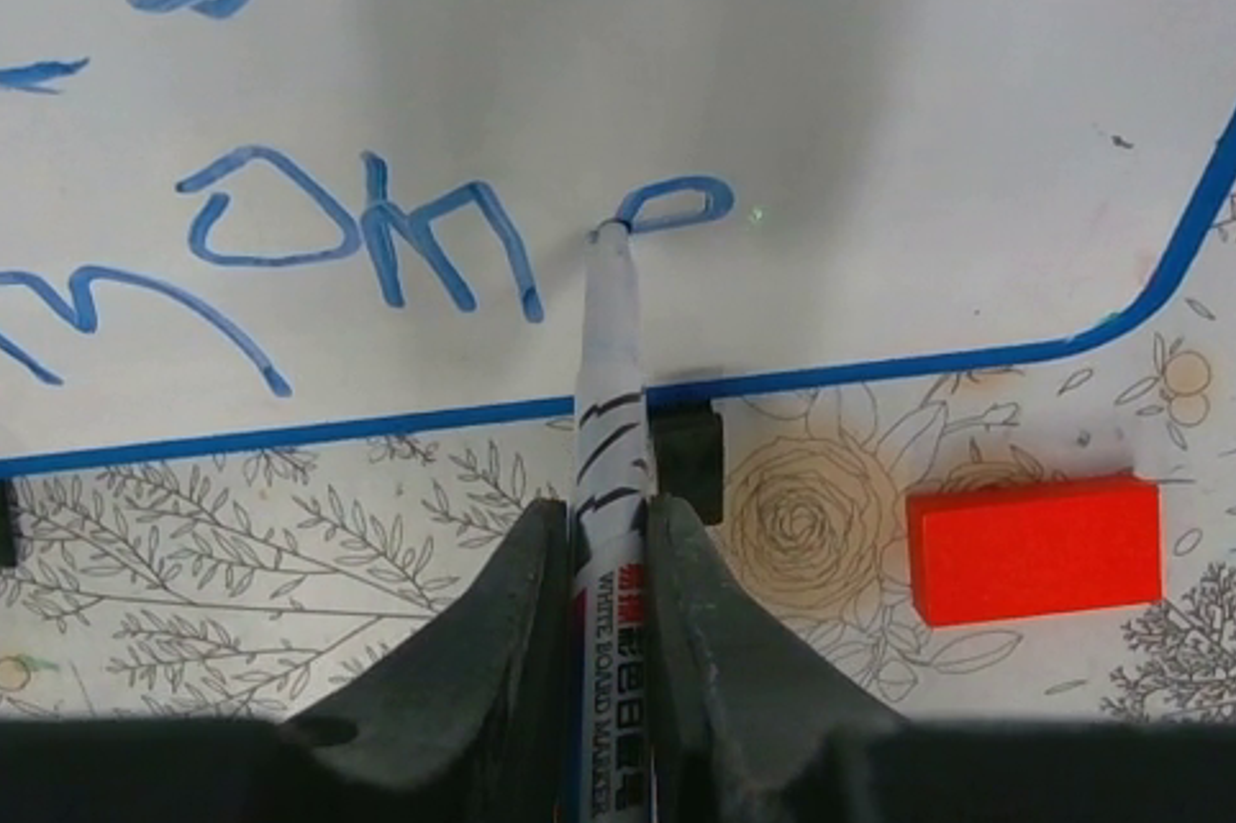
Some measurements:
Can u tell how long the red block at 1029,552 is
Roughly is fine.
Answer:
Approx. 5 cm.
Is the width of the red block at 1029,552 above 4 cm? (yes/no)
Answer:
No.
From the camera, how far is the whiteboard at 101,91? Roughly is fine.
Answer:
Approx. 15 cm.
